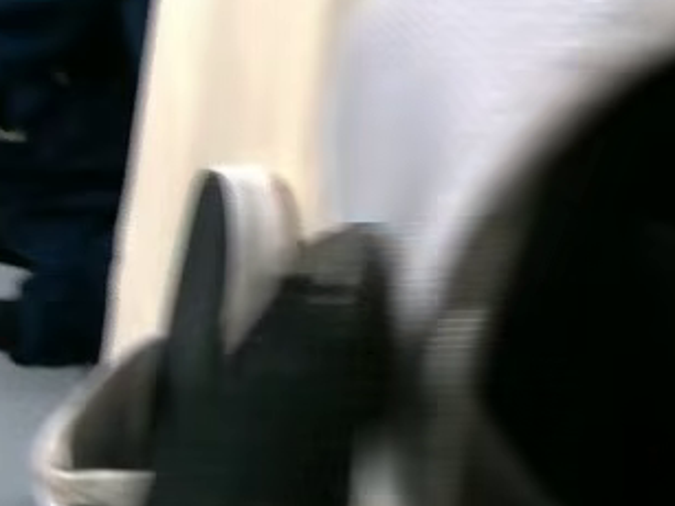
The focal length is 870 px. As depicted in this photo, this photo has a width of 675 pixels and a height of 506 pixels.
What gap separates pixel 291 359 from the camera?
7.1 centimetres

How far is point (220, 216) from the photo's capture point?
330 mm

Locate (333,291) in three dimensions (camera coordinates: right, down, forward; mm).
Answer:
(0, 4, 82)

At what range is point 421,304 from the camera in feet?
0.268

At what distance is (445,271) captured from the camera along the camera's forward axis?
0.081 m

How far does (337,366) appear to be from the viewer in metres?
0.070

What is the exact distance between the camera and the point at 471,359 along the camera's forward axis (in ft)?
0.270

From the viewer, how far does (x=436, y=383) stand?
8.1cm

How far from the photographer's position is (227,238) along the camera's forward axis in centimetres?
32.2

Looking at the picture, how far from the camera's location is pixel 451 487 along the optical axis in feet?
0.283
